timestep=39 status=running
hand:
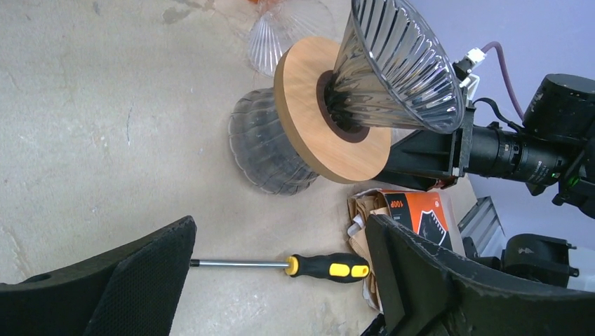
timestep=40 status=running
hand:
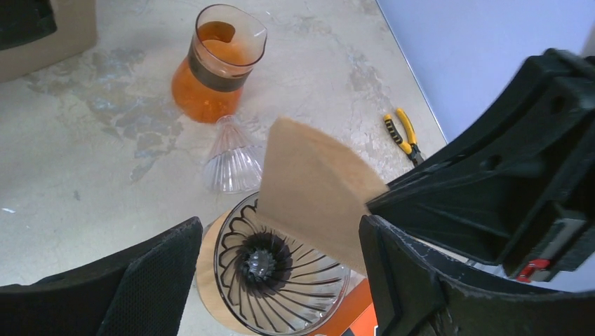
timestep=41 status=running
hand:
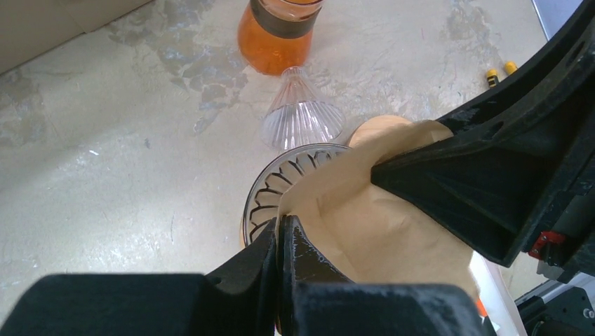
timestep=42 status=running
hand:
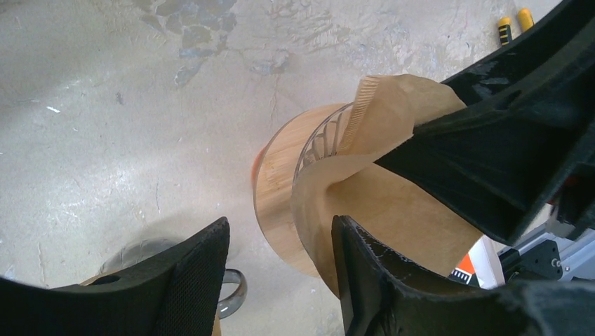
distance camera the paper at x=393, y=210 around 6.3 inches
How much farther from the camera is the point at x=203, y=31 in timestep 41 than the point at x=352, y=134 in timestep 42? 8.5 inches
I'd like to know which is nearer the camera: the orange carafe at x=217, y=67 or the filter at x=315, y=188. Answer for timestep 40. the filter
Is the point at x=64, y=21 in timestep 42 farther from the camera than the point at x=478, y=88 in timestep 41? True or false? false
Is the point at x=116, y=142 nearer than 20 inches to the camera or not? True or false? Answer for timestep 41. true
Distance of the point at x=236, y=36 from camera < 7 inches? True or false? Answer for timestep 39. false
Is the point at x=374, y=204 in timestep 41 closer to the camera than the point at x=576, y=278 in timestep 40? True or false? true
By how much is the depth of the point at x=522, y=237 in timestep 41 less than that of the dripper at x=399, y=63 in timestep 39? 4.5 inches
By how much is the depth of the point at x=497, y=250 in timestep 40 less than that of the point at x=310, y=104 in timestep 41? 8.4 inches
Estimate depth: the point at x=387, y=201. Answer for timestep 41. around 6.5 inches
